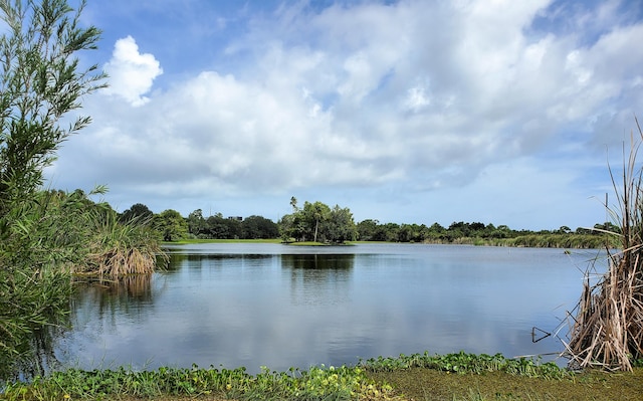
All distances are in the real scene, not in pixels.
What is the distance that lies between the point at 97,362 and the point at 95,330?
2.88 metres

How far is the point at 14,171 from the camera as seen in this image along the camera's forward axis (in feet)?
15.5

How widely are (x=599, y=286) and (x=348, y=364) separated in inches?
177

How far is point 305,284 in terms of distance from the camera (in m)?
19.5

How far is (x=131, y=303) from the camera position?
14.4 meters

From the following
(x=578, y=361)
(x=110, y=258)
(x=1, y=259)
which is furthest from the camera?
(x=110, y=258)

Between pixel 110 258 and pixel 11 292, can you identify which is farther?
pixel 110 258

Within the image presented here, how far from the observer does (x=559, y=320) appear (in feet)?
40.9

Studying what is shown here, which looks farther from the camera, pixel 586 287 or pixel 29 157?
pixel 586 287

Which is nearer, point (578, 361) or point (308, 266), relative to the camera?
point (578, 361)

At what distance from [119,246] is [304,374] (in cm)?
1750

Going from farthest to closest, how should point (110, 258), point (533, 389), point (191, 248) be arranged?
point (191, 248) → point (110, 258) → point (533, 389)

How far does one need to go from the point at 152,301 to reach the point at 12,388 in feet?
31.6

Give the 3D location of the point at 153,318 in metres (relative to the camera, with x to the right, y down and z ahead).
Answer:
(-4.24, 2.96, 12.02)

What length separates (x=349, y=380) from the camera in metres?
5.64

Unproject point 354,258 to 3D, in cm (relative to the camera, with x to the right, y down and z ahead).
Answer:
(275, 491, 4012)

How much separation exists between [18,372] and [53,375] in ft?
6.84

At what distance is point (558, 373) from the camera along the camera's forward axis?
672 centimetres

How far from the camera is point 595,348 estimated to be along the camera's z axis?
762 cm

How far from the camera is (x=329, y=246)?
77.6m

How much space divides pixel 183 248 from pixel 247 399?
55.3 metres

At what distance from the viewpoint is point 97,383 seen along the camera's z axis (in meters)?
5.54

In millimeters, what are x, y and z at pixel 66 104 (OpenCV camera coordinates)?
(-2846, -1078, 5324)
